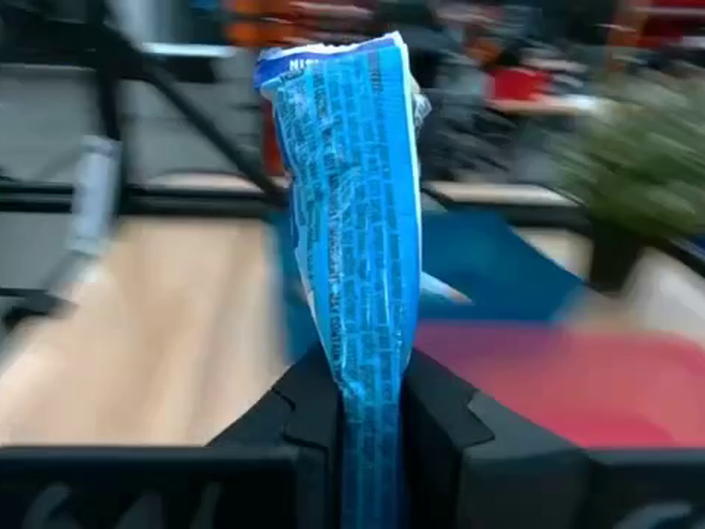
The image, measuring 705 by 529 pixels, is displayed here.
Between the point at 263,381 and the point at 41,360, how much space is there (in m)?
0.187

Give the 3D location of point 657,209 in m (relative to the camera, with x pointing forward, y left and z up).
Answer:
(0.445, -0.267, 0.048)

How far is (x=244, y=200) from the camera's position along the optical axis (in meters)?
0.671

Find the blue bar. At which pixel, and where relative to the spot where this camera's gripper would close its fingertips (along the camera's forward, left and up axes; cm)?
[369, 385], offset (-3.1, -0.2, -0.1)

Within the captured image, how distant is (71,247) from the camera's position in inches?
21.47

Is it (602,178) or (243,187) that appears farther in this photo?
(243,187)

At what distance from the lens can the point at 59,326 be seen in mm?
413

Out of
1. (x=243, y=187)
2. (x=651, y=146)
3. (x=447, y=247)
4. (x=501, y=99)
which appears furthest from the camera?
(x=501, y=99)

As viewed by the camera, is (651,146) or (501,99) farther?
(501,99)

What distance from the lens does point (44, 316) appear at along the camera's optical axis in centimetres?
42.3

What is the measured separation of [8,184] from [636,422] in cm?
79.0

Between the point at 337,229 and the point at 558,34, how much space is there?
12.677ft

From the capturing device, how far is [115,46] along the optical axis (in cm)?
53.3

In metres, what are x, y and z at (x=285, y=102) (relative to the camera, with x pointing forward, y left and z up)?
(0.083, 0.012, 0.028)

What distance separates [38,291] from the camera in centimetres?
46.2

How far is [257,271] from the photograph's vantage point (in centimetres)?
53.6

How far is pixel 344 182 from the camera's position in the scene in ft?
0.264

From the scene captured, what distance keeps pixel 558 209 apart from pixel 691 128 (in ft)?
0.948
